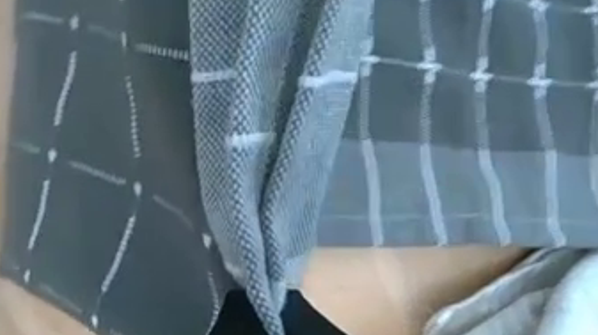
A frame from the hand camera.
> What's the camera's distance to the spot at pixel (387, 229)? Measure in centimetres. Use a full sentence.
By my estimate, the spot at pixel (387, 229) is 23.8 cm from the camera.
> In this picture, how far from the camera is the spot at pixel (247, 312)? Measure in centimetres. Use a full sentence.
The spot at pixel (247, 312) appears at a camera distance of 8.7 cm.
> i need the depth for the spot at pixel (31, 312)
Measure in centimetres. Use a full sentence.
The picture puts the spot at pixel (31, 312) at a depth of 18.1 cm.
> Find out if the spot at pixel (561, 9) is farther than 50 cm from the camera
no
> How far away does the spot at pixel (476, 215) sit from the point where this was shot? Measure in centimetres. Use a full sentence.
The depth of the spot at pixel (476, 215) is 25.5 cm.
> whats closer to the camera the spot at pixel (300, 32) or the spot at pixel (364, 275)
Use a full sentence.
Of the spot at pixel (300, 32) and the spot at pixel (364, 275), the one in front from the camera's view is the spot at pixel (300, 32).
